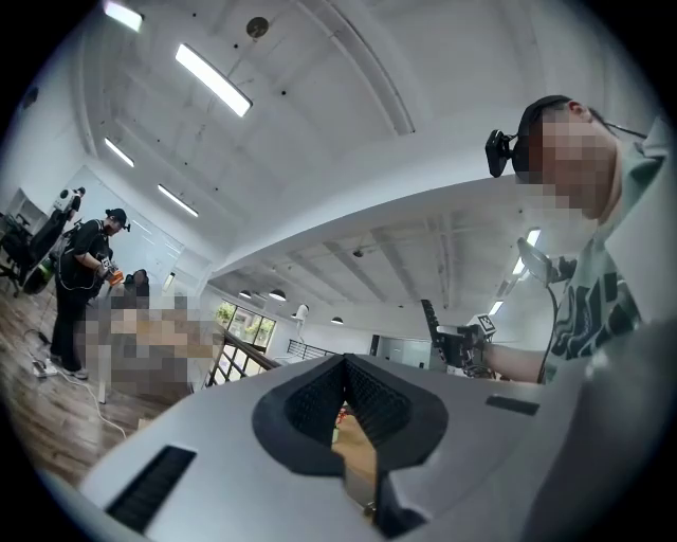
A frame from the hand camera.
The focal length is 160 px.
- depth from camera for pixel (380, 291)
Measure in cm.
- About 631.0cm
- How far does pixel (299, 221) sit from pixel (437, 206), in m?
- About 1.369m
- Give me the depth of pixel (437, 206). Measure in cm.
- About 90.4cm
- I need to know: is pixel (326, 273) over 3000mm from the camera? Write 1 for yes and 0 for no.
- 1
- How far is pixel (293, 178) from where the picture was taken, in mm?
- About 2617mm
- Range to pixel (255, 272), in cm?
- About 663.8cm
